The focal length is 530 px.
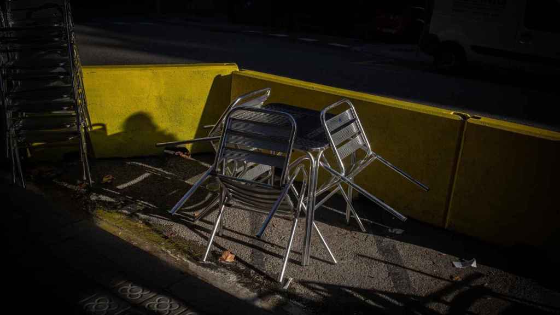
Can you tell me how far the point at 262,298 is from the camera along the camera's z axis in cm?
355

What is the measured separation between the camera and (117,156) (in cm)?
595

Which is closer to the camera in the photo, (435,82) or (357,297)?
(357,297)

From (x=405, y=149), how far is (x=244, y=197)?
172 centimetres

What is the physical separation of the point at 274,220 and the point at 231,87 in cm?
185

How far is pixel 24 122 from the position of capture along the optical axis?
518cm

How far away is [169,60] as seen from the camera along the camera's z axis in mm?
11992

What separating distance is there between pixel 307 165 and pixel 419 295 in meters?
2.08

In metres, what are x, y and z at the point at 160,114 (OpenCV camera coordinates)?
(-1.33, -0.48, 5.95)

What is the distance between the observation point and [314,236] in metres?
4.48

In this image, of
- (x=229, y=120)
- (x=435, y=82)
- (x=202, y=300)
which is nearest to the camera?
(x=202, y=300)

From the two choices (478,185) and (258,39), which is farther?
(258,39)

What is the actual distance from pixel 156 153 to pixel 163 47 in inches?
333

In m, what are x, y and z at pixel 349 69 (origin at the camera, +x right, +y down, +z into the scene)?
(1.53, -1.94, 11.76)

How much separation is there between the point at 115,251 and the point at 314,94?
2446 millimetres

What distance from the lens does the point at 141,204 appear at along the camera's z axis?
493 cm

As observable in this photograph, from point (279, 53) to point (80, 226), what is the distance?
399 inches

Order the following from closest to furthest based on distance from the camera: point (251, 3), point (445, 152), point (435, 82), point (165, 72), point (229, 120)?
point (229, 120) → point (445, 152) → point (165, 72) → point (435, 82) → point (251, 3)

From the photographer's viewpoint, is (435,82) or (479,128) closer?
(479,128)

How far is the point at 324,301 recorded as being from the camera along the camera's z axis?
140 inches

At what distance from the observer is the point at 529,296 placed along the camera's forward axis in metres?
3.73

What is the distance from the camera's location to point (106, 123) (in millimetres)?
5797

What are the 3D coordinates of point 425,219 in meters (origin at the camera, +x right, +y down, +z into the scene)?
(1.28, 0.55, 4.71)
